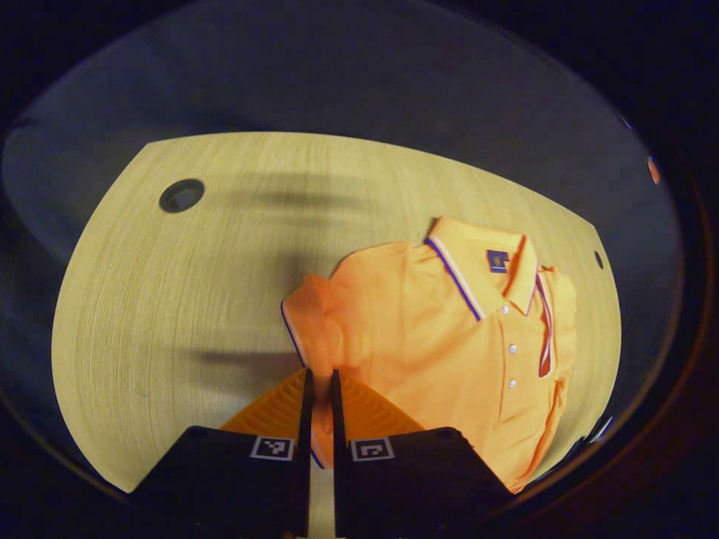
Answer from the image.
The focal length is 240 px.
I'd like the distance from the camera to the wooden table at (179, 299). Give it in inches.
Around 5.8 in.

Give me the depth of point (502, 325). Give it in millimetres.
Roughly 207 mm from the viewpoint.

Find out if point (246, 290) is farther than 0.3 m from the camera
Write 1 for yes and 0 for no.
0

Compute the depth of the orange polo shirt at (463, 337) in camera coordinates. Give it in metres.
The camera is 0.193 m from the orange polo shirt at (463, 337).

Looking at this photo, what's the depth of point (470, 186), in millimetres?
I'd estimate 308 mm.

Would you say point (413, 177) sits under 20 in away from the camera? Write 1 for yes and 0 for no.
1

